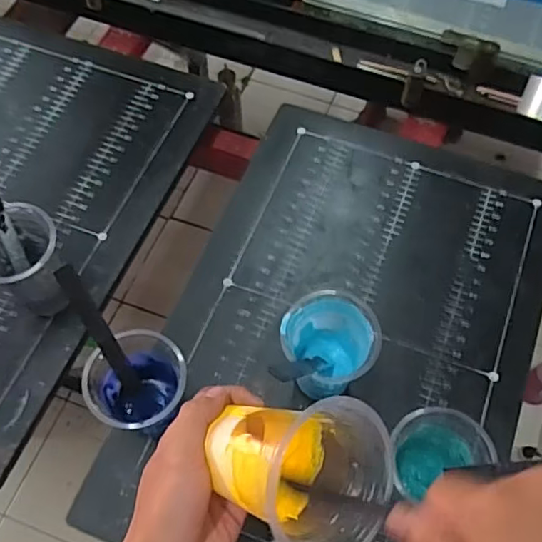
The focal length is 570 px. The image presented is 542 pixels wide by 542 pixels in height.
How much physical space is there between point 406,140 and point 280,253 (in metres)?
0.253

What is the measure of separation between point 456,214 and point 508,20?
0.378 m

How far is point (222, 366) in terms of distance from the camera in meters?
0.622

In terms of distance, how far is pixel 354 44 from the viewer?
863 mm

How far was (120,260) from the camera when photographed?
26.93 inches

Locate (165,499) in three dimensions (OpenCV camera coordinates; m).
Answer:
(-0.063, 0.135, 0.326)

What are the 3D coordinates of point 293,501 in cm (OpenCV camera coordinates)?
(1.4, 14.7, 35.2)

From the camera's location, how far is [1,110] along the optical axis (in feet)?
2.582

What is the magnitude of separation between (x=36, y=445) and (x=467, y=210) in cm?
115.3

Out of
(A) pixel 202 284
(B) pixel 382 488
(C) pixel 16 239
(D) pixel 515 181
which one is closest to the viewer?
(B) pixel 382 488

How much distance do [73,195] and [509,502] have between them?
638mm

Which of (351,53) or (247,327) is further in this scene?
(351,53)

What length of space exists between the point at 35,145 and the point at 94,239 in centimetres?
16.3

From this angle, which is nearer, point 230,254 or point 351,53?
point 230,254

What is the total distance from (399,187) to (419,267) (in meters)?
0.120

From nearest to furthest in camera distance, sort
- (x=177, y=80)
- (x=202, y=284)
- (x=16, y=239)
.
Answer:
(x=16, y=239) < (x=202, y=284) < (x=177, y=80)

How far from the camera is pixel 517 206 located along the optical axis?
0.724 m

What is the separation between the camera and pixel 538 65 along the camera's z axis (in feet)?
2.680

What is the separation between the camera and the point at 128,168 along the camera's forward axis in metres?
0.750

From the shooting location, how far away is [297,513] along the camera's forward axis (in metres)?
0.337

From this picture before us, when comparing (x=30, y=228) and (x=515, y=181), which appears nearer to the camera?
(x=30, y=228)

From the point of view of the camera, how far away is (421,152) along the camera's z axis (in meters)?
0.768

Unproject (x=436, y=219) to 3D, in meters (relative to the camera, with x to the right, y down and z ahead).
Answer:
(0.205, -0.063, 0.717)
